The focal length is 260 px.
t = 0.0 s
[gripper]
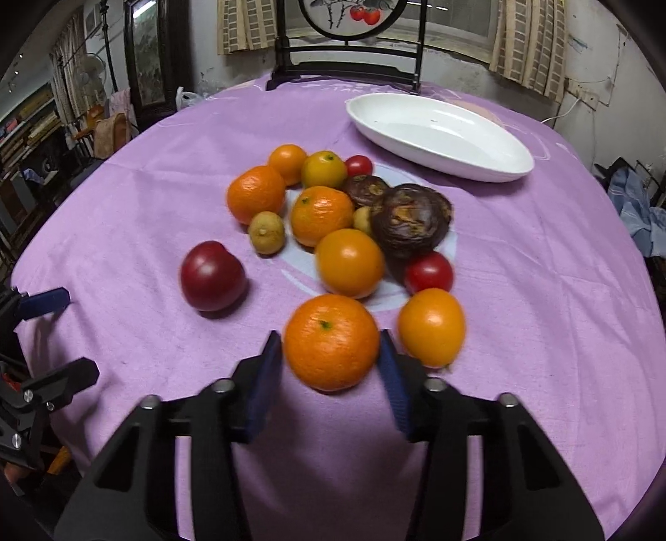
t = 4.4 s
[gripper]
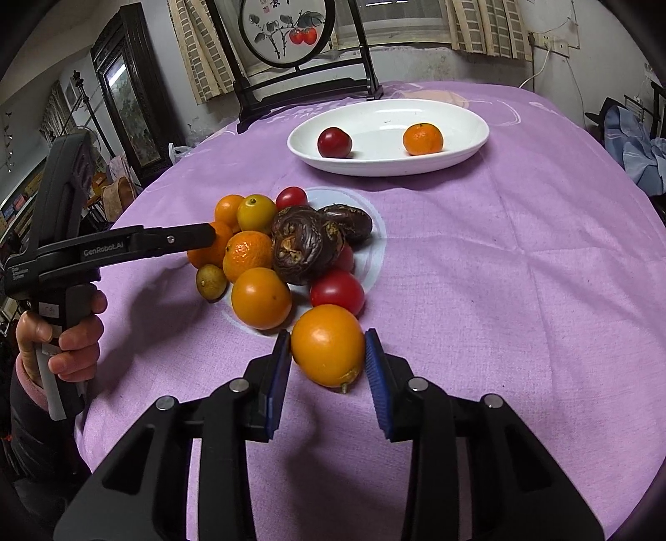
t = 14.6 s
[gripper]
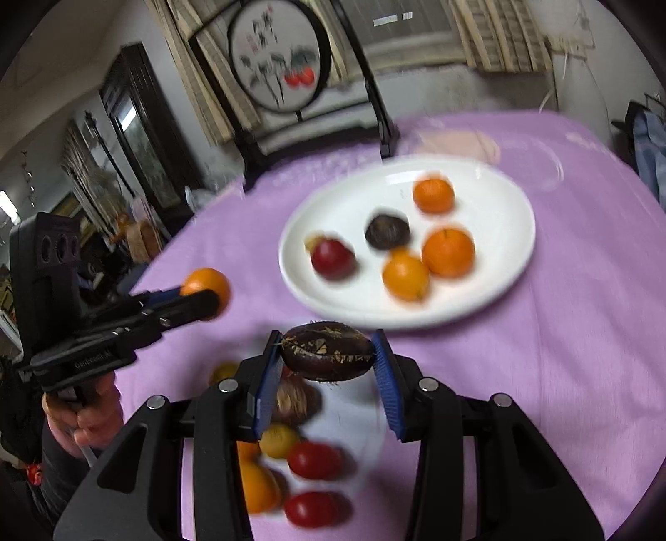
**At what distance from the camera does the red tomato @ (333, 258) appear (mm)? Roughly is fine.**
217 millimetres

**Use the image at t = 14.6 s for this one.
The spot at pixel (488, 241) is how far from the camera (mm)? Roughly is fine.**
203 millimetres

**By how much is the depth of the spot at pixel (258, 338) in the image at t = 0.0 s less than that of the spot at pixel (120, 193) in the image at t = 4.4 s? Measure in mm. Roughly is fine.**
1195 millimetres

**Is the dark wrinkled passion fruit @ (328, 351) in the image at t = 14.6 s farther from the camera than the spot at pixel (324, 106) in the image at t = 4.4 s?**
no

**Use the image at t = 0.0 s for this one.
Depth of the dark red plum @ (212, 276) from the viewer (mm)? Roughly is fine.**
122 millimetres

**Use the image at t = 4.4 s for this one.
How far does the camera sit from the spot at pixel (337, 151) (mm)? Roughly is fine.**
260 millimetres

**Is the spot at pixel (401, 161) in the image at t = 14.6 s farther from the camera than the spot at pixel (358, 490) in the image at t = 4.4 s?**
yes

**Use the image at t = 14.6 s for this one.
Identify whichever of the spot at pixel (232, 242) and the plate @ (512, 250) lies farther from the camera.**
the spot at pixel (232, 242)

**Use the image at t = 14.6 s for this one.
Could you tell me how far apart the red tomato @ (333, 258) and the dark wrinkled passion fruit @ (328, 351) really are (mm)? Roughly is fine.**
122 millimetres

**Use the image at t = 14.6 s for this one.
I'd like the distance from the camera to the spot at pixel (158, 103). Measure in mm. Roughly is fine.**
1056 millimetres

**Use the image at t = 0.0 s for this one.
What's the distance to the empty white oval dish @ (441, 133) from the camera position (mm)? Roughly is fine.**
305 millimetres

